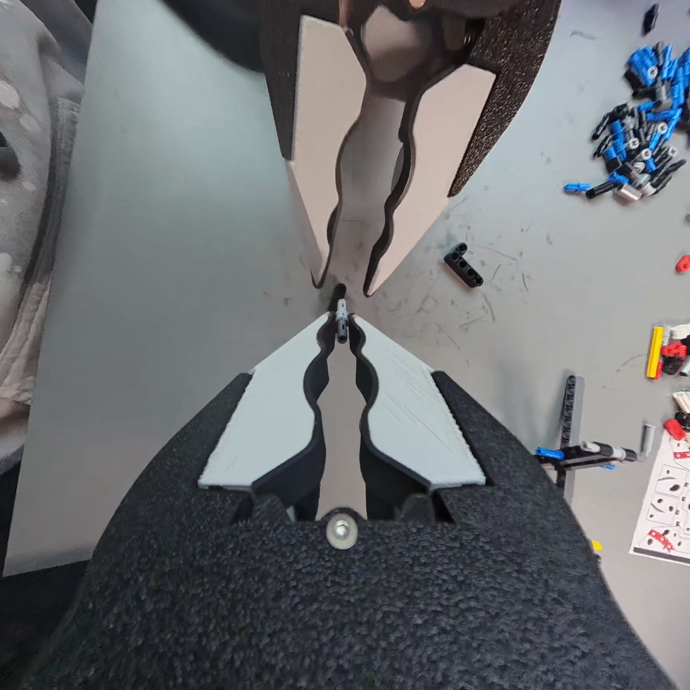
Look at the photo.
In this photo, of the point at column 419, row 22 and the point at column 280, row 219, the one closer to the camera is the point at column 419, row 22.
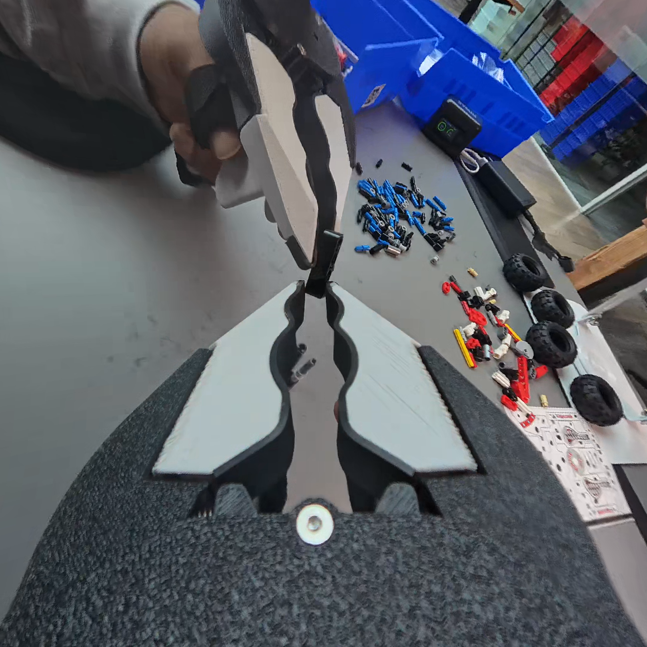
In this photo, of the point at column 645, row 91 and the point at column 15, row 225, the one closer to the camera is the point at column 15, row 225.
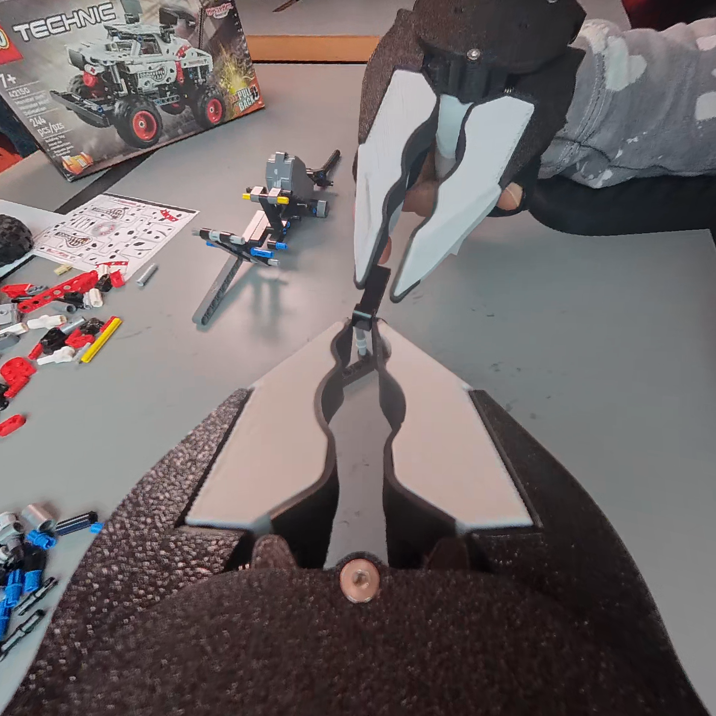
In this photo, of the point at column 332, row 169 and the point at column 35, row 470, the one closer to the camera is the point at column 35, row 470.
